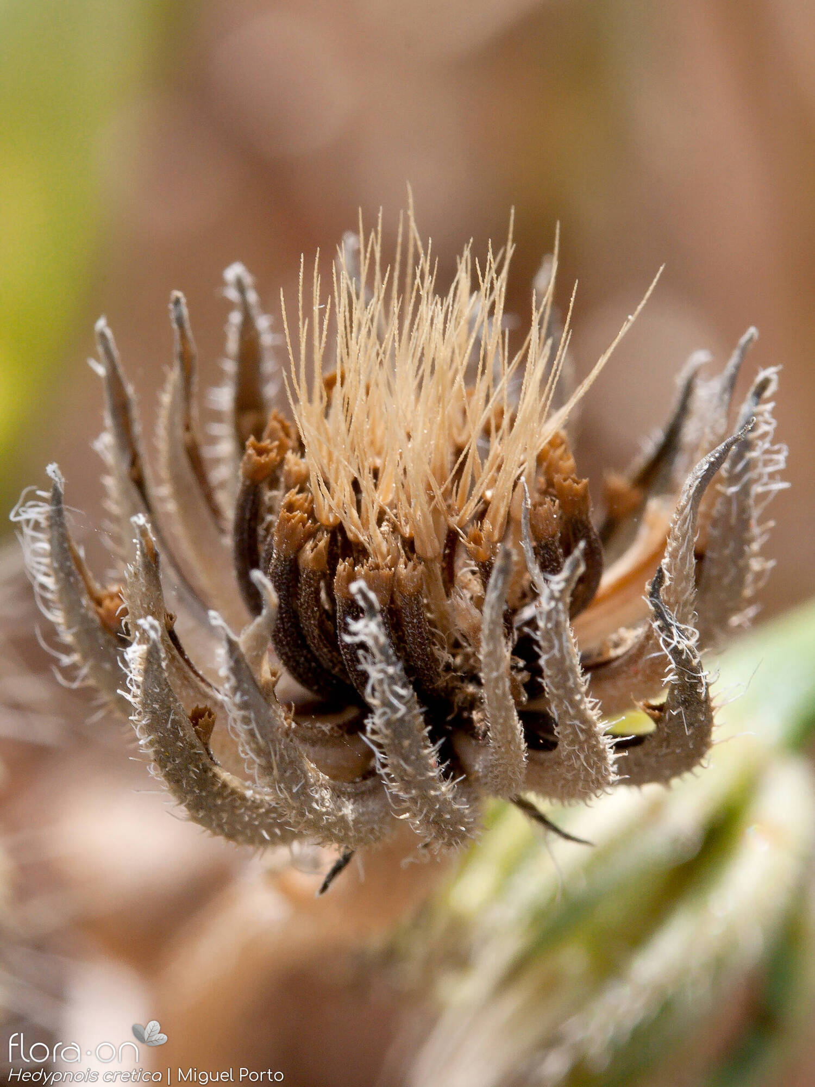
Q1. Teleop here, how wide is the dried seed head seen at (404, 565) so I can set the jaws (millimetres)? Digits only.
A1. 13

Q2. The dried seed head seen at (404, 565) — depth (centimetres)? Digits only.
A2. 2.6

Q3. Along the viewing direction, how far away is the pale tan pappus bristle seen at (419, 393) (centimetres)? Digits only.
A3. 2.8

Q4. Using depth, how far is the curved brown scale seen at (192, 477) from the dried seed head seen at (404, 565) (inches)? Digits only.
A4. 0.3

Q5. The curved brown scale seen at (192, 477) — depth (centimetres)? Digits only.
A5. 3.1

